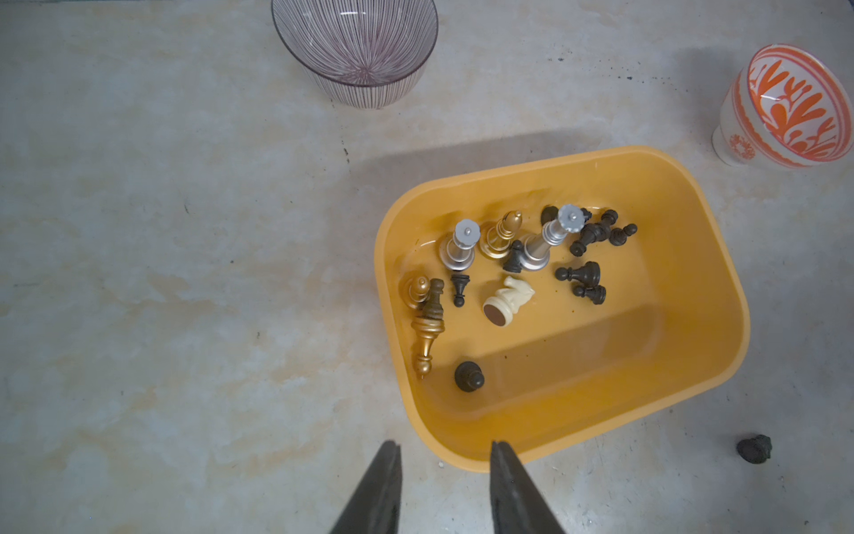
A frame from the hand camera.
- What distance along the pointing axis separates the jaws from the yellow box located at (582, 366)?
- Still 12.4 cm.
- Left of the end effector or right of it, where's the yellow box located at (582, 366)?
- Right, as far as I can tell.
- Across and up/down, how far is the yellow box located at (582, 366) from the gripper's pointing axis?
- Move 12.0 cm to the right and 8.0 cm down.
